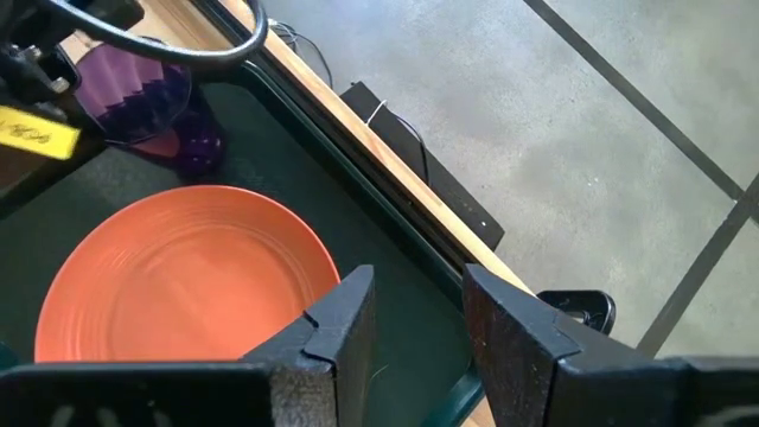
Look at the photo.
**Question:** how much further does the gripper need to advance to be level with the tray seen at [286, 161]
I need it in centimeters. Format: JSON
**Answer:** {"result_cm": 30.2}

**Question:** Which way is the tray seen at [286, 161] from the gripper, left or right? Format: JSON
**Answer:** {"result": "left"}

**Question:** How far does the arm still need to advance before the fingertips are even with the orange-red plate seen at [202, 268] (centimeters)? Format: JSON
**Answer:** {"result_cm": 22.7}

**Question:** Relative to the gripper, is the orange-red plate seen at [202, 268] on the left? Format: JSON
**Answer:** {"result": true}

